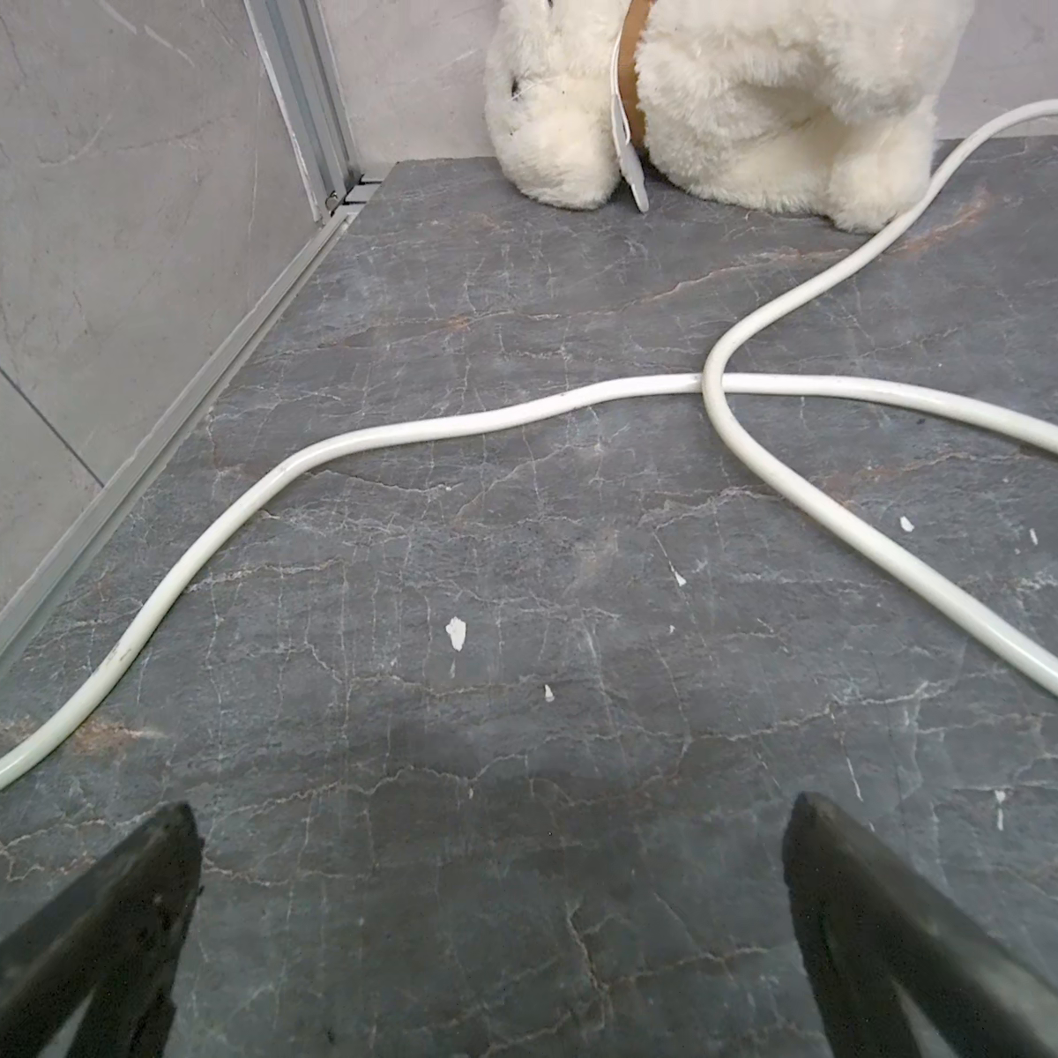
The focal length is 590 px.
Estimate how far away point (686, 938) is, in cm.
13.0
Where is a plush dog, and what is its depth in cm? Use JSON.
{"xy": [729, 100], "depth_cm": 26.5}
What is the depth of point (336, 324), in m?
0.304
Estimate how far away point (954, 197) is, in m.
0.292
